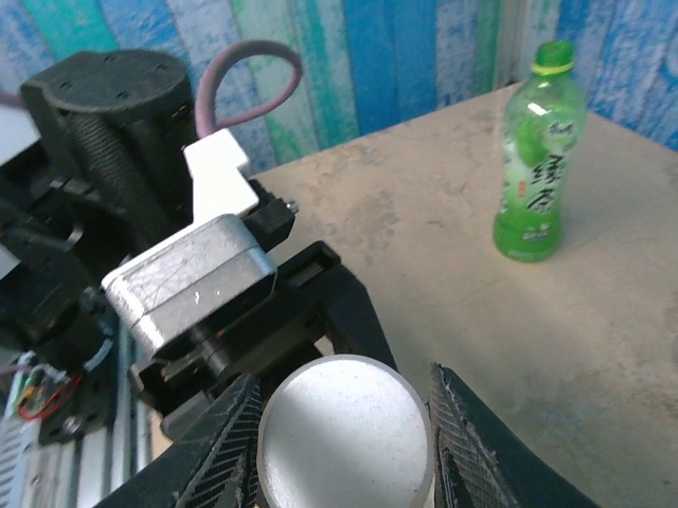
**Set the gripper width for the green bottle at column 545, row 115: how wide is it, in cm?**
5.8 centimeters wide.

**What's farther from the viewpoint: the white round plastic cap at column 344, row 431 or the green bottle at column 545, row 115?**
The green bottle, it's more distant.

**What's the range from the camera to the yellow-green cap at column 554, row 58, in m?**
Somewhere near 0.323 meters.

